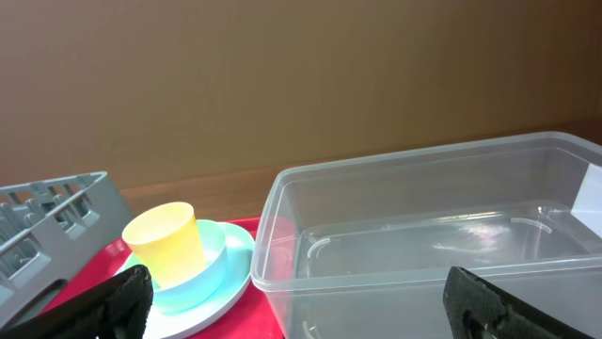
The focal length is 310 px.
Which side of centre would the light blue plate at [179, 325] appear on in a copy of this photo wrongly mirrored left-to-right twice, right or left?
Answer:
Left
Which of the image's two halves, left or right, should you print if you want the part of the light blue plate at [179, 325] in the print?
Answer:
Left
